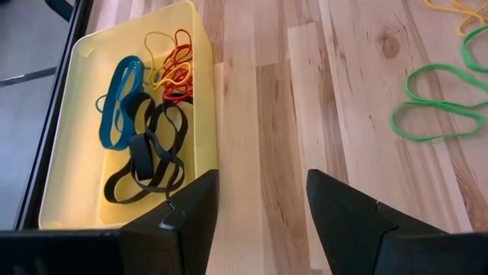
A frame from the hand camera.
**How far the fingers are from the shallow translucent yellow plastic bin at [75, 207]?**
It's 289mm.

